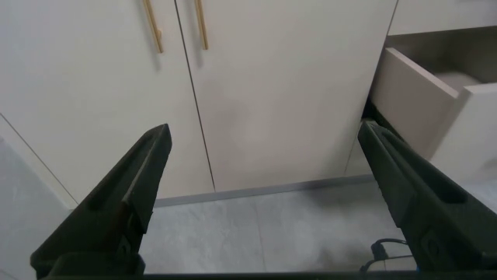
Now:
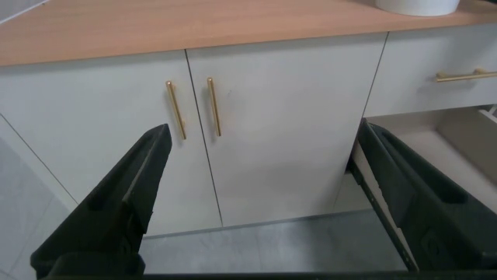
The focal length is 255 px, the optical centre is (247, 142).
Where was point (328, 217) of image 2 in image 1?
[337, 187]
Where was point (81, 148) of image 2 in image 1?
[28, 65]
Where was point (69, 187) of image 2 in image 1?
[20, 126]
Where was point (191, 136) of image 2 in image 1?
[170, 54]
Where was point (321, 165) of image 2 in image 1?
[333, 109]
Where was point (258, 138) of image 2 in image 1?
[256, 62]
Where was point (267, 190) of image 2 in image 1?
[267, 143]
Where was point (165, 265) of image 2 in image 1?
[148, 239]
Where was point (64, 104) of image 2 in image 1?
out of view
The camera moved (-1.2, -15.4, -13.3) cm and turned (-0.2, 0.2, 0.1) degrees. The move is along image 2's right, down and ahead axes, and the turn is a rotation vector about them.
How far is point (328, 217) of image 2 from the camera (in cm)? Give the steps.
In image 1: (337, 187)
Lens distortion: small
Corrected for the turn = (337, 187) rotated by (0.2, -0.2, -0.1) degrees = (336, 186)
Shift in y = 186 − 217 = -31 px
Pixels from centre = 186 − 142 = 44 px
Depth = (focal length × move down − pixels from centre × move ahead) ÷ shift = (255 × (-15.4) − 44 × (-13.3)) ÷ (-31) = (-3927 − (-585.2)) ÷ (-31) = -3341.8 ÷ (-31) = 107.8 cm
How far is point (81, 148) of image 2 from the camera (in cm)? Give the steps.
In image 1: (28, 65)
Lens distortion: small
Corrected for the turn = (28, 65) rotated by (0.2, -0.2, -0.1) degrees = (26, 64)
Shift in y = 64 − 148 = -84 px
Pixels from centre = 64 − 142 = -78 px
Depth = (focal length × move down − pixels from centre × move ahead) ÷ shift = (255 × (-15.4) − (-78) × (-13.3)) ÷ (-84) = (-3927 − 1037.4) ÷ (-84) = -4964.4 ÷ (-84) = 59.1 cm
